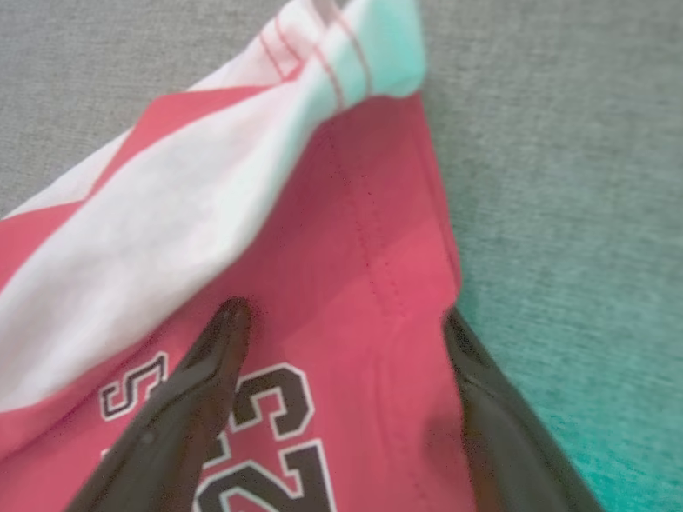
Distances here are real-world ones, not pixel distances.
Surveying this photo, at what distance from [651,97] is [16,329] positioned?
0.143m

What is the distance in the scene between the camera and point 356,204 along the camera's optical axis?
3.78 inches

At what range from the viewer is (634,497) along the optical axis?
0.245 ft

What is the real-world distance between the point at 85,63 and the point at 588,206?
0.147 metres

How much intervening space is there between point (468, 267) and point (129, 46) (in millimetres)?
118

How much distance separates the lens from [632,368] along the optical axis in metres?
0.075

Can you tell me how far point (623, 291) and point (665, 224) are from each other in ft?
0.045

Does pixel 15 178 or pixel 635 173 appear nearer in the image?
pixel 635 173

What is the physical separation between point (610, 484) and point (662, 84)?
74 mm

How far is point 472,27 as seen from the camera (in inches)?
3.67

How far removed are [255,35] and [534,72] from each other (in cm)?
6.9

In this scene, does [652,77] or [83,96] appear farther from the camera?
[83,96]

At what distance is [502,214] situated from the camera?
8.6cm

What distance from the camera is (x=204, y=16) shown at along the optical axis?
12.0 cm

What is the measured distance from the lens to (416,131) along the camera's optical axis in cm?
9.3

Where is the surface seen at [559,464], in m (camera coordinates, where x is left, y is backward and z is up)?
(-0.032, -0.061, -0.030)

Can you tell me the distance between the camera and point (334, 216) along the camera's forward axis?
0.319ft

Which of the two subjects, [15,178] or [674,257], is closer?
[674,257]

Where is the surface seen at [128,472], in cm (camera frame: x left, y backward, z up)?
(3.2, -6.1, -3.3)

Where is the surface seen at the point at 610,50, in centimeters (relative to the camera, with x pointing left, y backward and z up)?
(-5.1, -8.3, 3.9)

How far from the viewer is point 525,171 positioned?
8.5cm

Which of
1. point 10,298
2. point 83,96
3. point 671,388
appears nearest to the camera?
point 671,388

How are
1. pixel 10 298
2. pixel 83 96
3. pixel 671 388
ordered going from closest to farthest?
pixel 671 388 → pixel 10 298 → pixel 83 96
